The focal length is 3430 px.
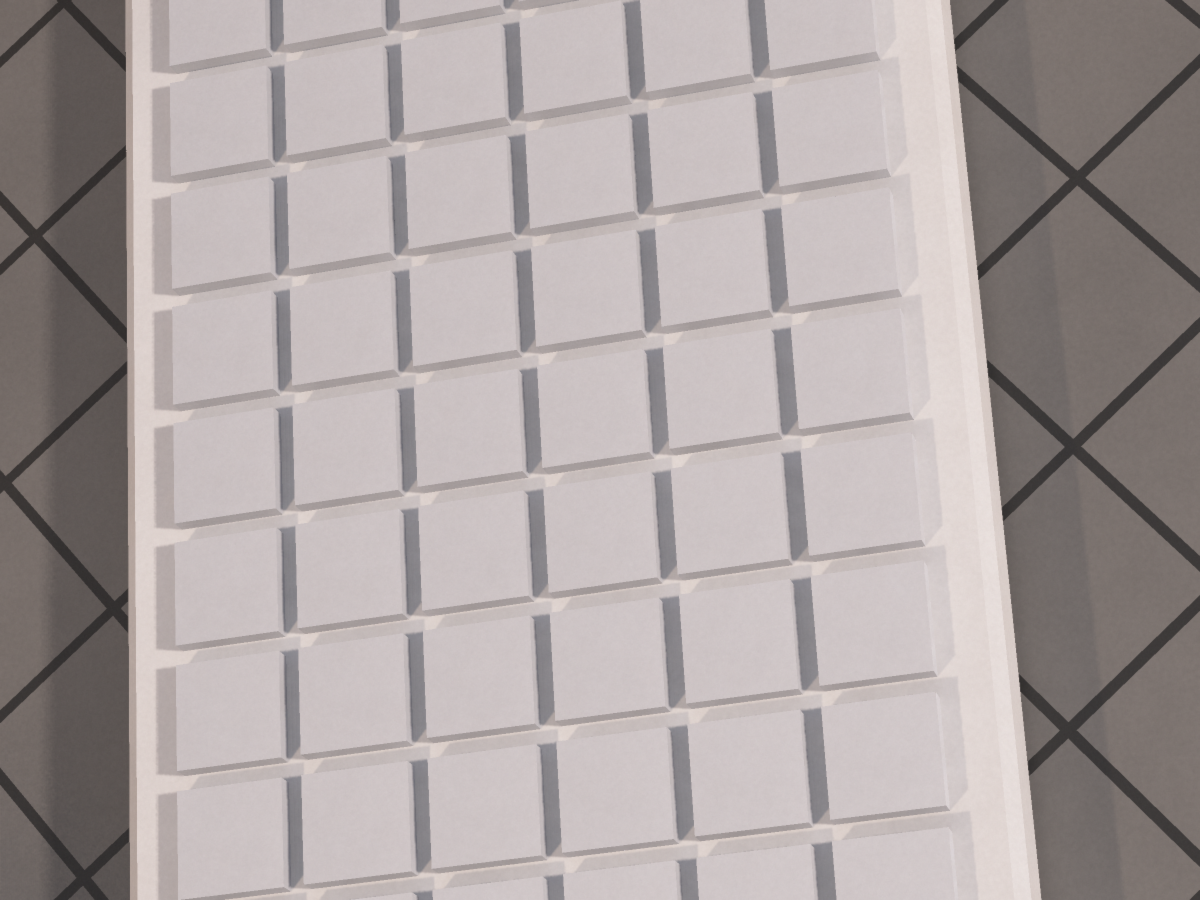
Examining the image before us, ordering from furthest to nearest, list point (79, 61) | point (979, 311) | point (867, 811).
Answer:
1. point (79, 61)
2. point (979, 311)
3. point (867, 811)

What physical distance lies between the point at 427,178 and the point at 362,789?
0.09m

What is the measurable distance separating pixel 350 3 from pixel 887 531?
12.4 cm

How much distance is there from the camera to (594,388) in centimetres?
49.8

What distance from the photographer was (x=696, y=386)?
49.3 centimetres

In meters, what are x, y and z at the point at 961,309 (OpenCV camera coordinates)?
(0.052, -0.020, 0.490)

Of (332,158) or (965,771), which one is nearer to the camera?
(965,771)

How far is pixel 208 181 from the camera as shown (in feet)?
1.74

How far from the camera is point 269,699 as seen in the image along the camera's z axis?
19.49 inches

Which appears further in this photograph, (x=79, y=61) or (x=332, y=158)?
(x=79, y=61)

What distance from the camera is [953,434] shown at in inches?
19.02

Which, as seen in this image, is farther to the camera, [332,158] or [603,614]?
[332,158]

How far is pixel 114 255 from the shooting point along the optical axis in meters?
0.55

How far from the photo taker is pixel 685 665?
479mm

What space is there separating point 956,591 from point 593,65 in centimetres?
10.1

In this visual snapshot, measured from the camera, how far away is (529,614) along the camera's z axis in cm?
49.2

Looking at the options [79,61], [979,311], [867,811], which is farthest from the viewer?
[79,61]

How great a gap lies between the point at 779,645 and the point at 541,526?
0.137ft

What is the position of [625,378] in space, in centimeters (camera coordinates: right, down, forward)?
(0.4, -1.0, 49.7)

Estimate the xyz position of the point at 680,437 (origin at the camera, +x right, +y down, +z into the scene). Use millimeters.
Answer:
(12, -2, 491)

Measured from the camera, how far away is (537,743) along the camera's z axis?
1.591 feet

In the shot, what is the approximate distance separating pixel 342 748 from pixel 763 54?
4.74 inches
